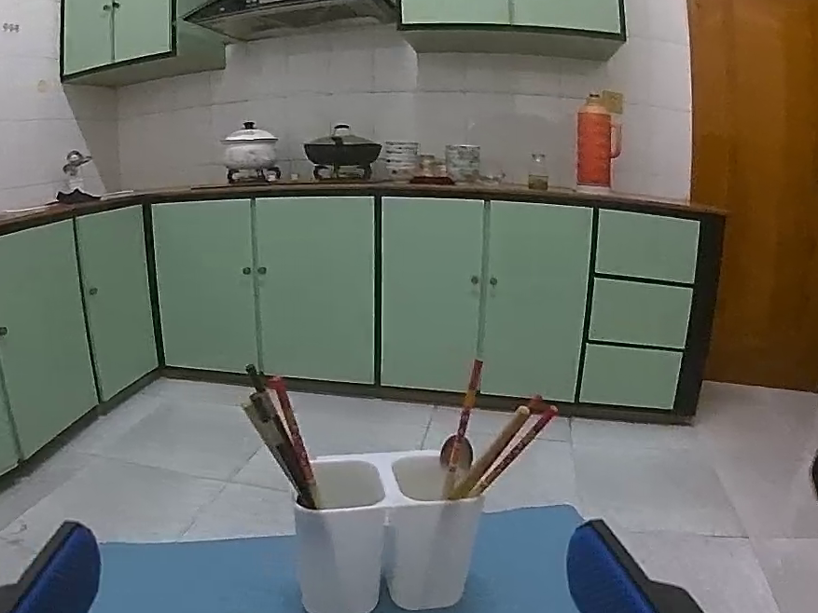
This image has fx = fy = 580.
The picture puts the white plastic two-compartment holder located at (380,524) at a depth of 0.417 m.
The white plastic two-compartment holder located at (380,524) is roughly 0.139 m across.
